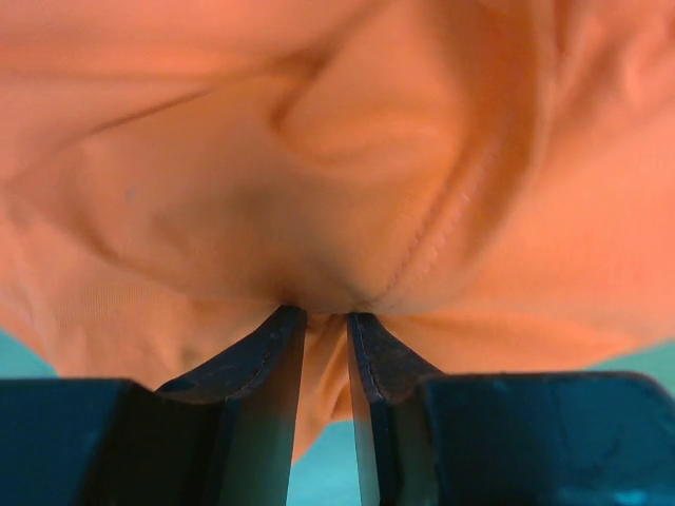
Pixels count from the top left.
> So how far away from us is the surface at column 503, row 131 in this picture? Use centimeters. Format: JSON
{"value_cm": 12.2}
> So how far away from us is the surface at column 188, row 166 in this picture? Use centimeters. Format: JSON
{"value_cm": 12.3}
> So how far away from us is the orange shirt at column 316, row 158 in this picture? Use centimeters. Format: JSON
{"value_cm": 12.1}
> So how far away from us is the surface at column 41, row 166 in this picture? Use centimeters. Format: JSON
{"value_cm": 12.4}
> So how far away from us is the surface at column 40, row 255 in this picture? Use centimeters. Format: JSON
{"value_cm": 13.9}
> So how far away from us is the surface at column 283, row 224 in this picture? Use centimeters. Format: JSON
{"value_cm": 13.1}
